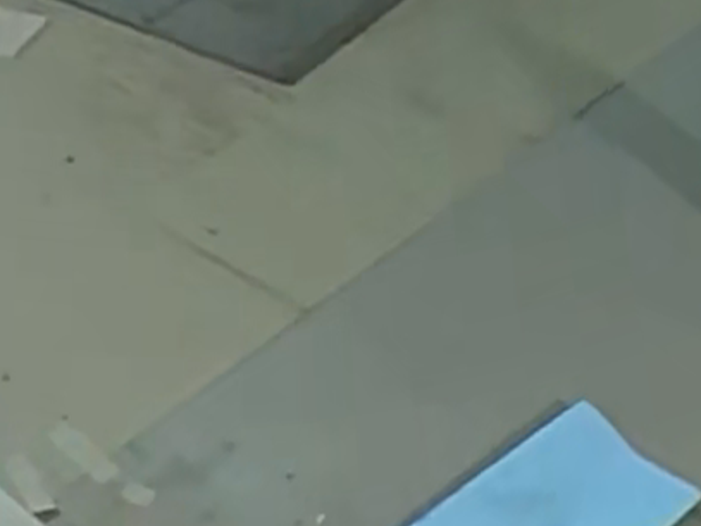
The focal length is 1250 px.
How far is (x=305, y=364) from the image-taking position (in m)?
1.13

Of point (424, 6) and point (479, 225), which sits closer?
point (479, 225)

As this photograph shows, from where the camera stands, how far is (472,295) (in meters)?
1.19

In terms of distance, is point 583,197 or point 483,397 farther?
point 583,197

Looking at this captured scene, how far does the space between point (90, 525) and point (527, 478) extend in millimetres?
265

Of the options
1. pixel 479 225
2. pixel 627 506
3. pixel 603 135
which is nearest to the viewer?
pixel 627 506

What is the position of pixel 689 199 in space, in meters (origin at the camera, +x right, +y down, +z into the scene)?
(0.391, -0.074, 1.455)

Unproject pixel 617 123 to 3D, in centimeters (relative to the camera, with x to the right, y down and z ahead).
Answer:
(27.6, -14.4, 130.0)

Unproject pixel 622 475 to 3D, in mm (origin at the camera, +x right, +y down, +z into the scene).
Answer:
(160, 124, 746)

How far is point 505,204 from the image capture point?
1182 millimetres

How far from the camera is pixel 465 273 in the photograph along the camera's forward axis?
117.4 centimetres

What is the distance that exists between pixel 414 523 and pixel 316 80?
0.68 meters

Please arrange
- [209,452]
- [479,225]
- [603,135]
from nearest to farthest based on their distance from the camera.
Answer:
[209,452], [479,225], [603,135]

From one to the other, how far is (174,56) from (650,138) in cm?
62.9

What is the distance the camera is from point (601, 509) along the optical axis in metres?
0.73

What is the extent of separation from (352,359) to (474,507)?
461mm

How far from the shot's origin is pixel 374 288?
3.682 feet

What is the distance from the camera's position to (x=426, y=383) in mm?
1245

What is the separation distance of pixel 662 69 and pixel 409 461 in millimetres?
470

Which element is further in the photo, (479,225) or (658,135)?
(658,135)

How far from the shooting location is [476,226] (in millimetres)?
1167

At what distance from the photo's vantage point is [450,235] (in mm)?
1157

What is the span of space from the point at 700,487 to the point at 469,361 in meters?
0.50
